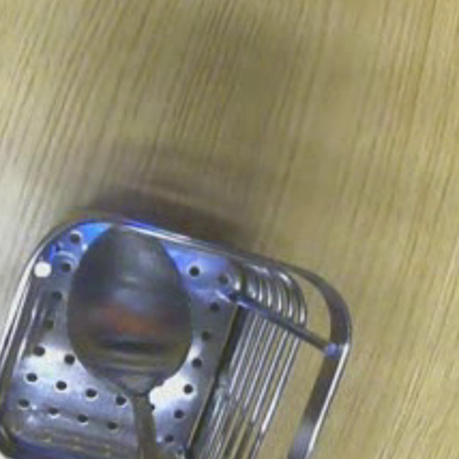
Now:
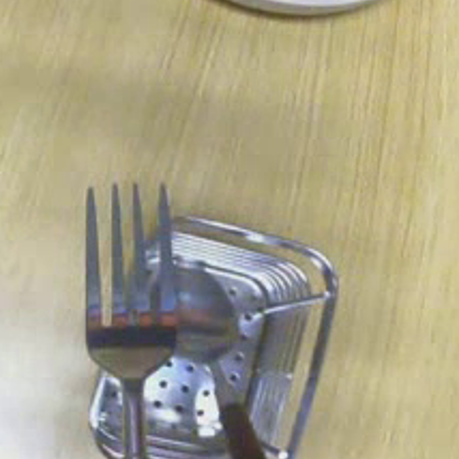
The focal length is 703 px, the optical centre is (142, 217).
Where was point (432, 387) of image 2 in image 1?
[448, 398]
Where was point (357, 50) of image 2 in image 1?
out of view
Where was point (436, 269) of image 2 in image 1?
out of view
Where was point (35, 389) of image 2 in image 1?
out of view
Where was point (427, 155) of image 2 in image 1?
out of view
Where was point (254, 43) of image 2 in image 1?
out of view
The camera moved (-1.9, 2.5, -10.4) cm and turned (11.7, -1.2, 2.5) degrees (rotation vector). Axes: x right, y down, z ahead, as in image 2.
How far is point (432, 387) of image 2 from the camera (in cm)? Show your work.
Same point in image 1: (448, 398)
Lens distortion: too large to triangulate
Estimated depth ≈ 33.2 cm
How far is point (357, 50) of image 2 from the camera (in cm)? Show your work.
Same point in image 1: out of view, so can't triangulate
Estimated depth ≈ 37.4 cm
